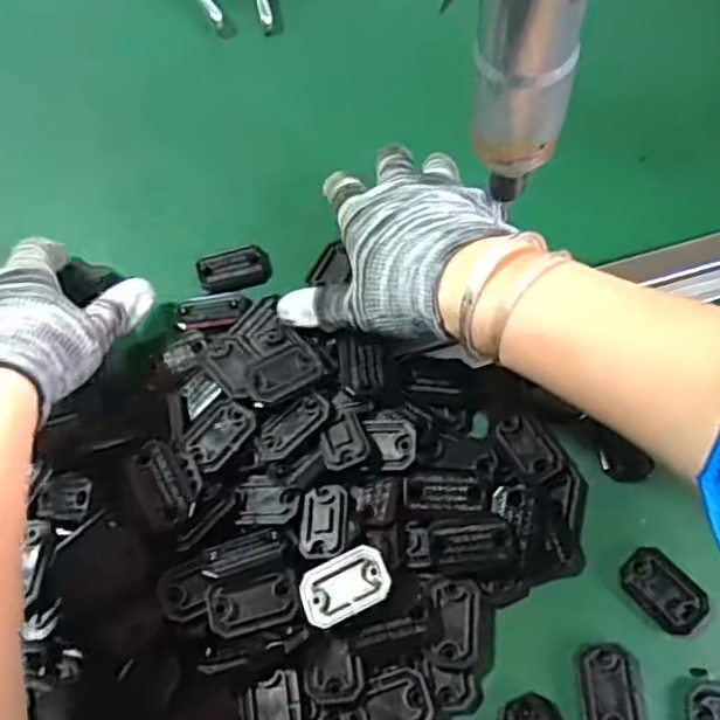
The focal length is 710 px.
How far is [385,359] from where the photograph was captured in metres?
0.382

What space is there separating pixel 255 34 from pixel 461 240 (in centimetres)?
31.5

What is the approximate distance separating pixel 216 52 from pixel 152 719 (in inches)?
17.10

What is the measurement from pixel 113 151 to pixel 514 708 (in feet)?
1.338

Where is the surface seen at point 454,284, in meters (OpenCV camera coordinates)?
(0.040, -0.032, 0.305)

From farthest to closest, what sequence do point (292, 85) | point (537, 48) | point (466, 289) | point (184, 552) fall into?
1. point (292, 85)
2. point (184, 552)
3. point (466, 289)
4. point (537, 48)

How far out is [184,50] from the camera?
1.679 ft

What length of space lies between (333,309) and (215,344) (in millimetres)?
72

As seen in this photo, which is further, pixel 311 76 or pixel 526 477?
pixel 311 76

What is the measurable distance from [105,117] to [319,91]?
0.488 feet

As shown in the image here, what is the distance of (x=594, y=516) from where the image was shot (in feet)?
1.219

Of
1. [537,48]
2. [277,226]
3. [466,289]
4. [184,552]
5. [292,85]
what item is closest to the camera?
[537,48]

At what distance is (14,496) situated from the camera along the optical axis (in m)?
0.273

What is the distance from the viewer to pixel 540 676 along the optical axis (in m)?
0.343

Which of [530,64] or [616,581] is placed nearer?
[530,64]

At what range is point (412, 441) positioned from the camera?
1.204 feet

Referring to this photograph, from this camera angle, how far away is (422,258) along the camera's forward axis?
0.321 m

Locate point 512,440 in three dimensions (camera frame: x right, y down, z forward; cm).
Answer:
(8.1, 4.3, 38.1)

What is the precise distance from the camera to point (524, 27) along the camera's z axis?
264 millimetres

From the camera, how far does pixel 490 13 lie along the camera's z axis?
0.266 meters

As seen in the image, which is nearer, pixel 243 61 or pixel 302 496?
pixel 302 496

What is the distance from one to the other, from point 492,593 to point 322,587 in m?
0.086

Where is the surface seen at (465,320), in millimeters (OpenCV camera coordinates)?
(45, -17, 304)
